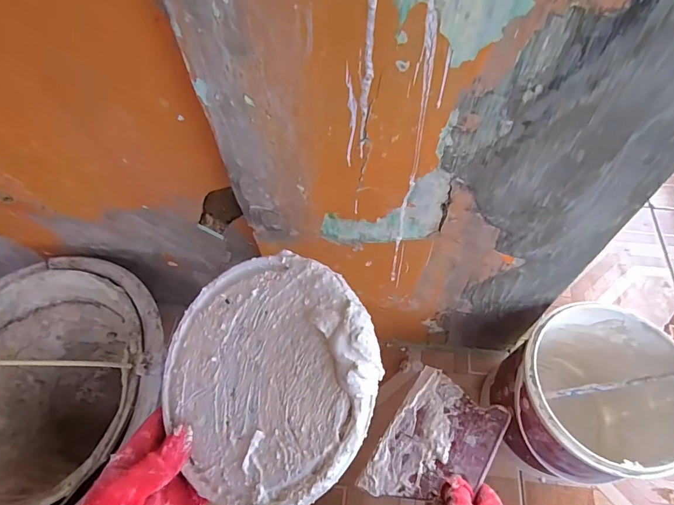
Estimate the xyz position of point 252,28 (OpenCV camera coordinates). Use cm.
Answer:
(-4.7, -12.5, 23.8)

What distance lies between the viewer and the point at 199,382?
0.300 m

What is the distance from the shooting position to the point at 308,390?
0.256 meters

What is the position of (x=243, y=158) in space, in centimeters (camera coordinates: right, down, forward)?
(-7.4, -7.3, 32.8)

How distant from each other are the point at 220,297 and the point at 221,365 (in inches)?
2.11

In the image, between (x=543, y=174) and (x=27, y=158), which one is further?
(x=27, y=158)

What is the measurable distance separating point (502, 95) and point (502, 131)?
28mm

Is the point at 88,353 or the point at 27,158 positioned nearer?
the point at 27,158

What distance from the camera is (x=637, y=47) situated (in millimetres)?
221

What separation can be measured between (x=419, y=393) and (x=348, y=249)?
0.723 ft

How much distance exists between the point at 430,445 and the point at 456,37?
403mm

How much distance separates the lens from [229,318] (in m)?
0.307

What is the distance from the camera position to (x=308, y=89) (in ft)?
0.872

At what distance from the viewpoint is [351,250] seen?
0.422 metres

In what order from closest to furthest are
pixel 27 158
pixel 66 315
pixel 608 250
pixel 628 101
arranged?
1. pixel 628 101
2. pixel 27 158
3. pixel 66 315
4. pixel 608 250

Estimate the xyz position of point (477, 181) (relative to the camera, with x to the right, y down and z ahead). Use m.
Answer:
(0.111, -0.055, 0.317)

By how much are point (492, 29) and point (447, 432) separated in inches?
15.72

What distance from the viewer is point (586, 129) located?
0.878ft

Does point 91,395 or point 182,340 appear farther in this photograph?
point 91,395

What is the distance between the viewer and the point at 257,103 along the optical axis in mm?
280

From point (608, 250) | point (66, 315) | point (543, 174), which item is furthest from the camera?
point (608, 250)

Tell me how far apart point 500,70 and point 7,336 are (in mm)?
621

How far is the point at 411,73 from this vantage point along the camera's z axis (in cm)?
24.9
